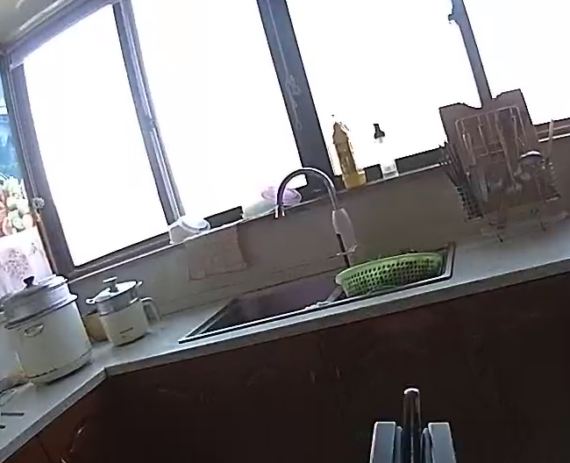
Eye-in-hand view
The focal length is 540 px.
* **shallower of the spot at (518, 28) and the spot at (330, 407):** The spot at (330, 407)
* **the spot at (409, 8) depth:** 1.85 meters
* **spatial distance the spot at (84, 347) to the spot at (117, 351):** 0.12 meters
